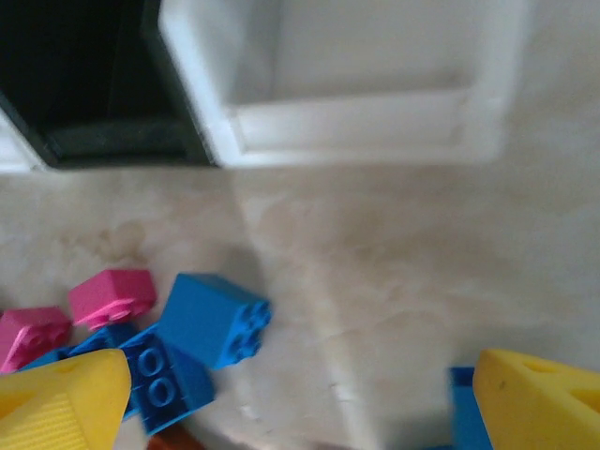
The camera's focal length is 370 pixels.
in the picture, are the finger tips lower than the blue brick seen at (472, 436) no
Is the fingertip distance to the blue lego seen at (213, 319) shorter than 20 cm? yes
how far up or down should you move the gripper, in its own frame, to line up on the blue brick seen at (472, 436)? down: 5.4 cm
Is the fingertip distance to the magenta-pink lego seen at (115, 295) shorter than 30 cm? yes
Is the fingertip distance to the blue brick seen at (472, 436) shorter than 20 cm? yes
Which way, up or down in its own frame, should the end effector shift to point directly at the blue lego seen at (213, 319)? down
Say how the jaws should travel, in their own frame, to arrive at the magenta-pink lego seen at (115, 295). left: 9.5 cm; down: 4.1 cm; forward: 8.7 cm
